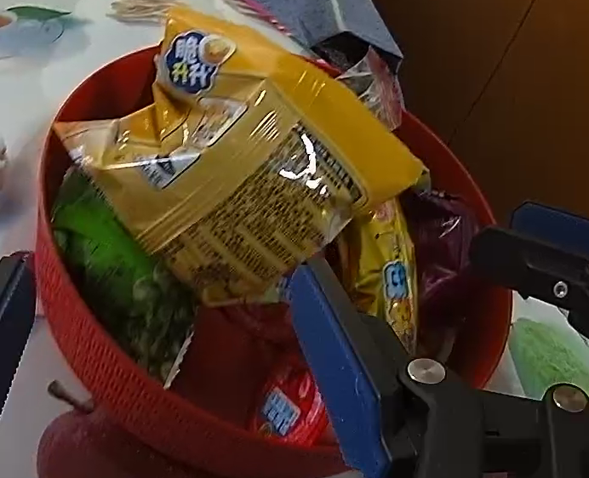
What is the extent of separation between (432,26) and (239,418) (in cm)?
96.2

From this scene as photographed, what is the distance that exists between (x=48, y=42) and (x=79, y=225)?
193mm

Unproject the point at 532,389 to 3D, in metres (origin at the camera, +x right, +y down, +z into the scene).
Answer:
(0.141, 0.090, 0.273)

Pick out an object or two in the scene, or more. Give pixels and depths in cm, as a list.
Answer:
- yellow packet (248, 179): 15.6 cm
- red bowl (128, 374): 14.4 cm

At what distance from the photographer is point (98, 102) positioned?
220 millimetres

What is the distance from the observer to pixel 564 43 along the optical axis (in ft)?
2.63

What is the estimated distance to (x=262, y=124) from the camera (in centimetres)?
15.4

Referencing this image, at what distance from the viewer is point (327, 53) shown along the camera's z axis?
637 mm

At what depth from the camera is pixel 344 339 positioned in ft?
0.31

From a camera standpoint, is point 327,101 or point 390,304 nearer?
point 327,101

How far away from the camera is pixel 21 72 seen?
269 mm

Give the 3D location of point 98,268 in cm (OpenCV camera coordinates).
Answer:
(-6.5, 1.1, 16.8)

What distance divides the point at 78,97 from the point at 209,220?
0.10m

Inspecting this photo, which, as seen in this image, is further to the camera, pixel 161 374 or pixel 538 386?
pixel 538 386

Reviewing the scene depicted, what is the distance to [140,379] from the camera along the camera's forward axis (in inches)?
5.57

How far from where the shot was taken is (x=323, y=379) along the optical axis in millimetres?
102

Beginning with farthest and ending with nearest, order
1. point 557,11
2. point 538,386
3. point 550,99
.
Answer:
point 550,99
point 557,11
point 538,386

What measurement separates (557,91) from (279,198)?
0.88 meters
